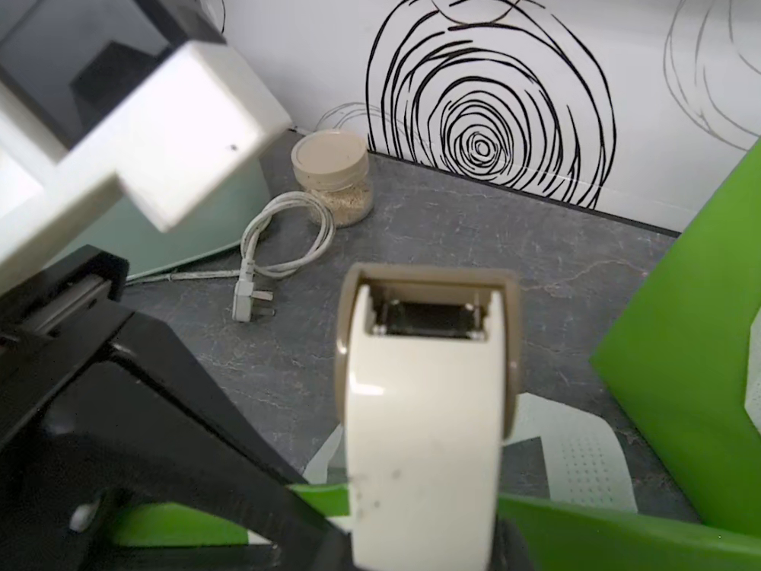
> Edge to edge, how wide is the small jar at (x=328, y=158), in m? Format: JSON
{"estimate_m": 0.069}
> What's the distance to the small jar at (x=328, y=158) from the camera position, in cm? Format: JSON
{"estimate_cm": 52.4}
